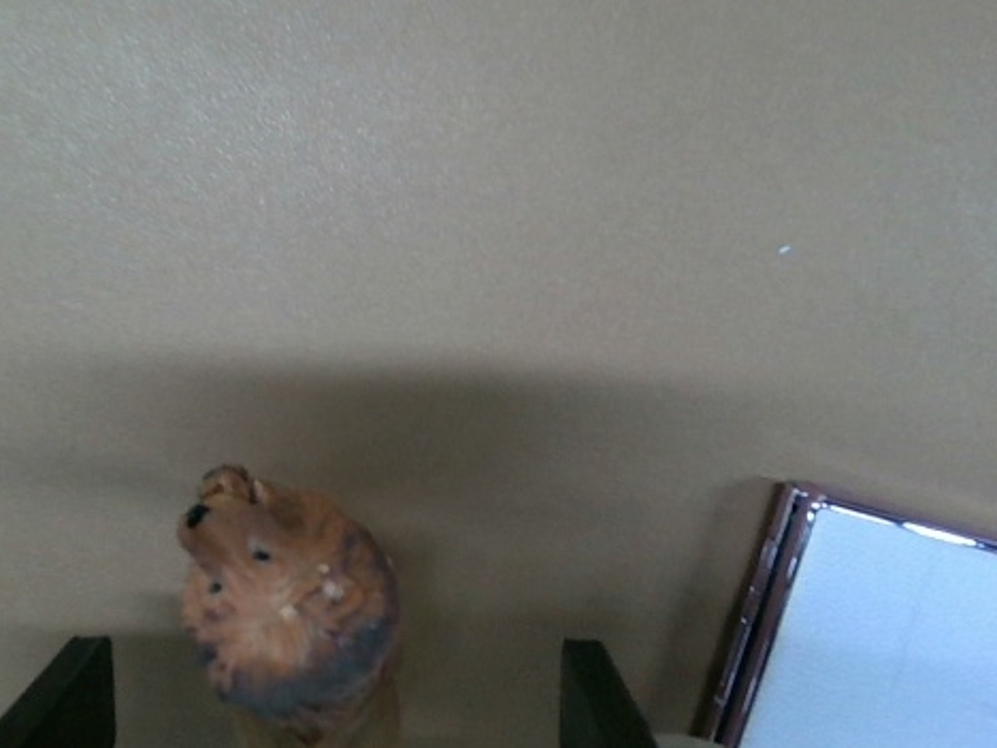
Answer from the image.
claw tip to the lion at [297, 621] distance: 4.9cm
